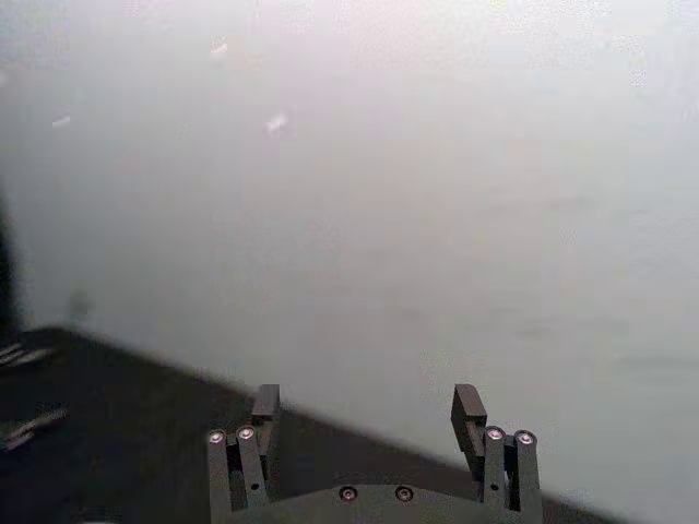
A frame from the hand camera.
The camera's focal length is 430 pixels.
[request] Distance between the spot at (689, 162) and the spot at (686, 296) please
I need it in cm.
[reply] 10.4 cm.
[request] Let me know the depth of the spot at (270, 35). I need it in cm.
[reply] 46.4 cm.
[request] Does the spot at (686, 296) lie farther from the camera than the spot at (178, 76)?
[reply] Nope.
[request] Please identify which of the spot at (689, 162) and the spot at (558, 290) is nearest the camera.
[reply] The spot at (689, 162).
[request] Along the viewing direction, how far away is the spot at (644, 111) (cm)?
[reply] 32.2 cm.
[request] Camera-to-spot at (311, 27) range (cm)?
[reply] 43.9 cm.
